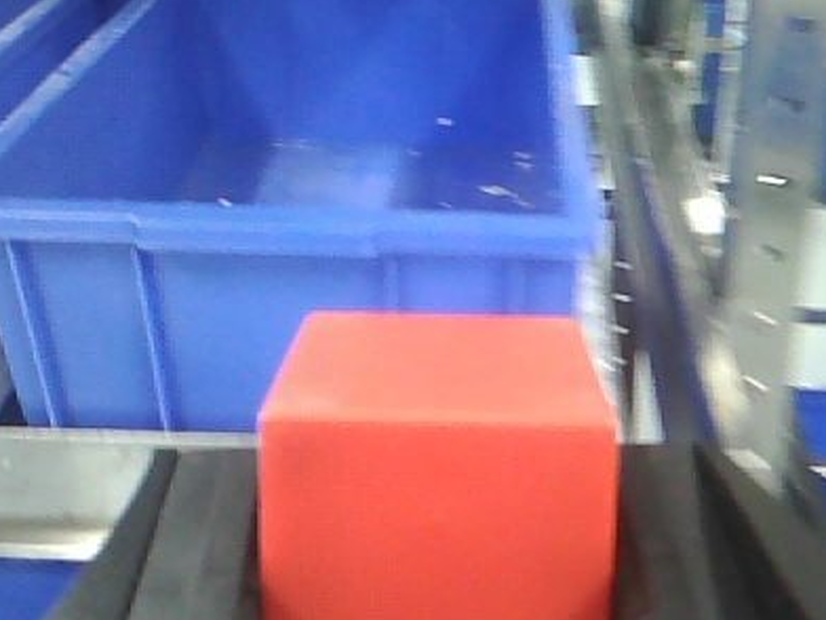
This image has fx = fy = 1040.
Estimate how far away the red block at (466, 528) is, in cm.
9.9
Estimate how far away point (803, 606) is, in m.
0.080
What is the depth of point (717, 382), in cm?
66.3
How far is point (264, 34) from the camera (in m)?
0.976
